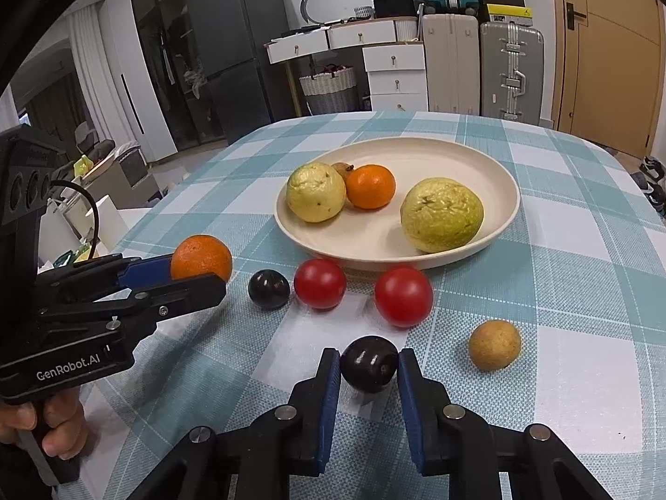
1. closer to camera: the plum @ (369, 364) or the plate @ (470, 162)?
the plum
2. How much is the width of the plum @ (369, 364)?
2.3 centimetres
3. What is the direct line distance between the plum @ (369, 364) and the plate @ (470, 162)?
22.6 centimetres
